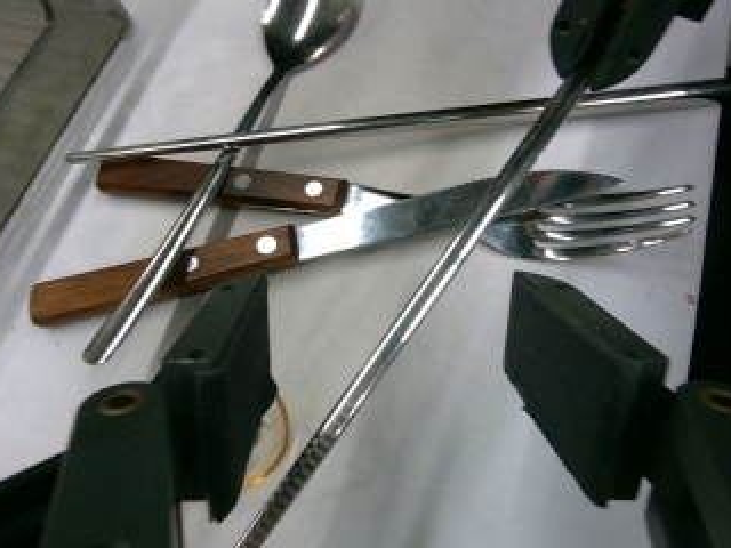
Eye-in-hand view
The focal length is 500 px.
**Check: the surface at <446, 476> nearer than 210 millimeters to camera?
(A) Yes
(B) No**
(A)

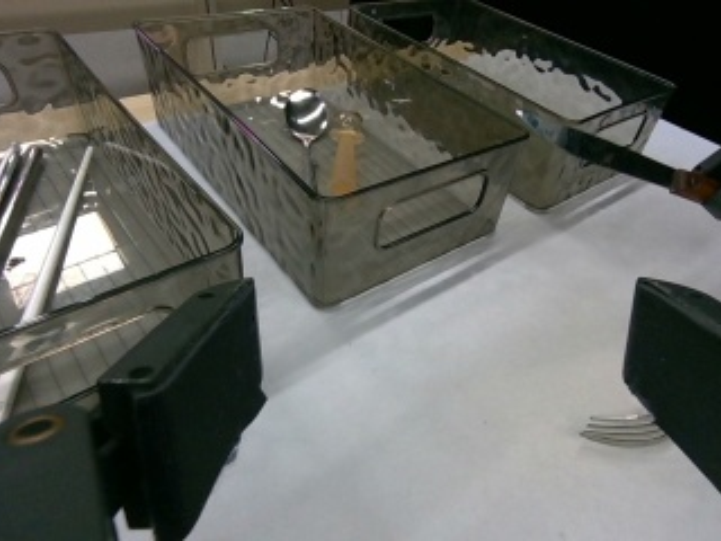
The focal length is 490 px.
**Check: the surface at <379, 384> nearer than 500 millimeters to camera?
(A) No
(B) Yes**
(B)

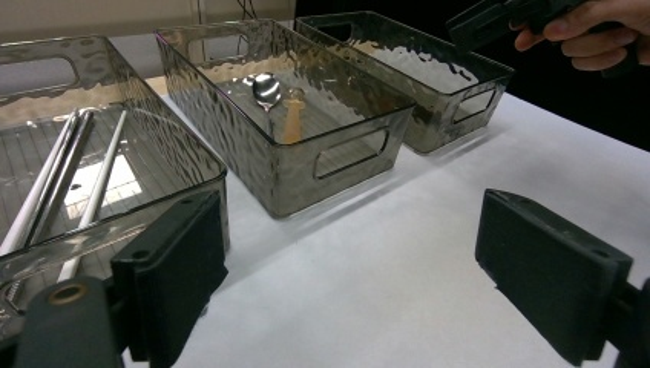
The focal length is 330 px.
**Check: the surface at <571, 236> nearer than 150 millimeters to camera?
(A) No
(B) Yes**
(B)

